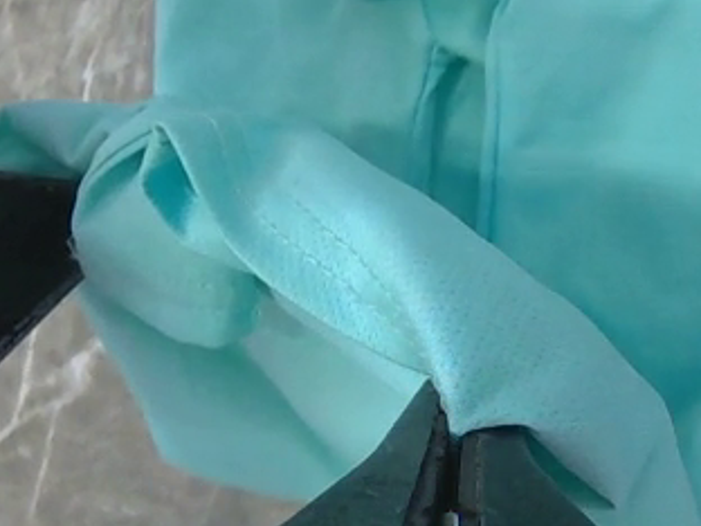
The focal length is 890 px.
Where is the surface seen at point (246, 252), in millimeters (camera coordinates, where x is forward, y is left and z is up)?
(167, 18, 2)

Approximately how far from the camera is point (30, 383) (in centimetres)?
39.4

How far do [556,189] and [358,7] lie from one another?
85 mm

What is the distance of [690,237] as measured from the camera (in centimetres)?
23.0

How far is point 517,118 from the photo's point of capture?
24.7 centimetres

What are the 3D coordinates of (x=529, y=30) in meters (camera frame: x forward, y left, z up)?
(0.242, -0.050, 0.065)

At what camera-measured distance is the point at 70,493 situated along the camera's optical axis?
39.2 centimetres

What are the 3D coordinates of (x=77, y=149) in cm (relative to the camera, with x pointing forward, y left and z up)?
(23.5, 6.7, 2.8)

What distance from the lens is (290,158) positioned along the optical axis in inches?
6.87

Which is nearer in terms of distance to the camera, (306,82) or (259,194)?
(259,194)

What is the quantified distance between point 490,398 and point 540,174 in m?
0.136

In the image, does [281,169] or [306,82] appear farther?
[306,82]

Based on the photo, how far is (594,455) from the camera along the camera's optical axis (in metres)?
0.132

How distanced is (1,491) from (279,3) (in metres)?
0.257

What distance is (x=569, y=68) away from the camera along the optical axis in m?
0.240

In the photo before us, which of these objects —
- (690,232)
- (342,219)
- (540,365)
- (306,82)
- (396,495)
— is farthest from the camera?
(306,82)

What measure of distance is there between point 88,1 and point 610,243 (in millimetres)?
216

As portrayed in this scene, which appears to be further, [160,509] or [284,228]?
[160,509]

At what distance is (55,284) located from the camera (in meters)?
0.241

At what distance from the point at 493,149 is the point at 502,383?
0.135 metres

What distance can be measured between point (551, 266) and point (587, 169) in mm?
29

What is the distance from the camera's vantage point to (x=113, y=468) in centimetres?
37.6

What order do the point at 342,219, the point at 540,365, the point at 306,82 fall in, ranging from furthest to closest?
the point at 306,82
the point at 342,219
the point at 540,365
